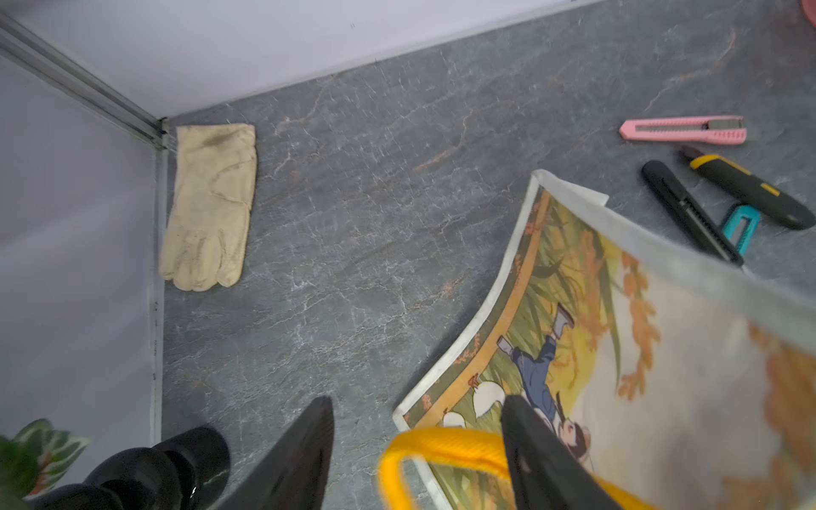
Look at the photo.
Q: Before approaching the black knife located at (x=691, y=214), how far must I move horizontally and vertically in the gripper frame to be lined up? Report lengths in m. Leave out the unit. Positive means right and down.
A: (0.341, 0.030)
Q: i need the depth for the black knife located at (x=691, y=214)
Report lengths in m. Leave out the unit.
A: 0.346
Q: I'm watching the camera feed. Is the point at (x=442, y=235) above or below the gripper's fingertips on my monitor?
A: above
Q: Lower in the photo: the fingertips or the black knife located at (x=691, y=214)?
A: the fingertips
